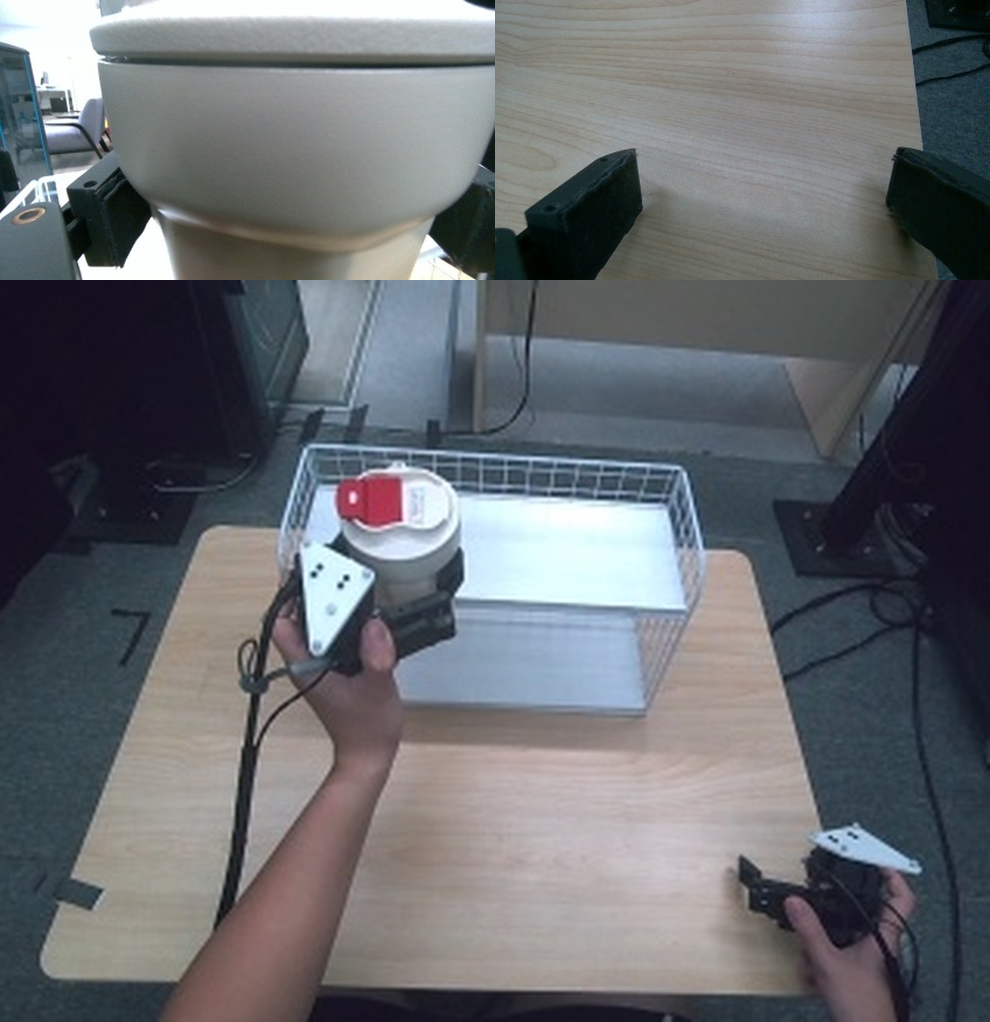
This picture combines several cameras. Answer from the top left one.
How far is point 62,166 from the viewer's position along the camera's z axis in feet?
9.310

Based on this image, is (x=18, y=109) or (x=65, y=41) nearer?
(x=18, y=109)

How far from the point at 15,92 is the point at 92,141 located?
6.248 ft

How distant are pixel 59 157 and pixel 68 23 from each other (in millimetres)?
2091

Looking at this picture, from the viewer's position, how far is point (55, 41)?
3.740 m

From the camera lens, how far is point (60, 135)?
2.702 meters

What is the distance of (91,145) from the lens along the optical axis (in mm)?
2965

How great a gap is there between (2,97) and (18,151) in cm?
25.6

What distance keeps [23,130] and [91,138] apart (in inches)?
73.24

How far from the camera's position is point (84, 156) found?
319.3cm

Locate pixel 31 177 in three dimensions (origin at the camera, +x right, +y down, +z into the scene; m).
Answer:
(-1.135, 0.192, 1.323)

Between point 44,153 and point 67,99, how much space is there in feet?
9.580

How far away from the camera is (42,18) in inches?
142.49

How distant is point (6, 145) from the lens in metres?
1.096

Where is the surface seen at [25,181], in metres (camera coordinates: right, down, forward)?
(-1.098, 0.203, 1.240)

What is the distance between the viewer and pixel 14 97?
120.6cm

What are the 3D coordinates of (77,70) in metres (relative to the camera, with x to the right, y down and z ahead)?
(-2.604, -1.068, 3.850)

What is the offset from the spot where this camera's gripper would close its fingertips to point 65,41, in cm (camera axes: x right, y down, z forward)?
(-275.6, -149.3, 365.9)

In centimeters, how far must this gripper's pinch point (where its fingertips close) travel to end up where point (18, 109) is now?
160.7

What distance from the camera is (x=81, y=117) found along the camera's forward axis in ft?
9.723

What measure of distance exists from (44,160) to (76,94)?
9.535 ft
